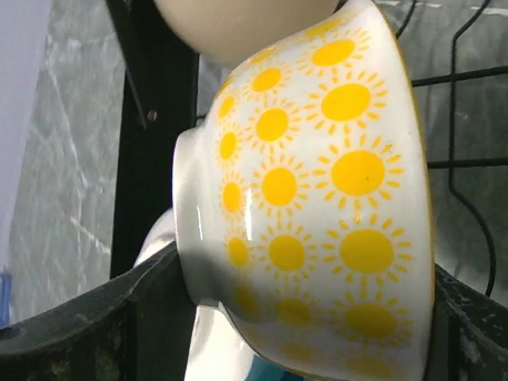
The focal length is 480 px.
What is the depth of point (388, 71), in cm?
9.6
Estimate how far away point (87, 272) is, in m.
0.44
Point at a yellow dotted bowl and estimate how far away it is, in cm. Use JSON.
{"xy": [302, 212], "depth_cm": 9.8}
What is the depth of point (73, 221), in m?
0.46
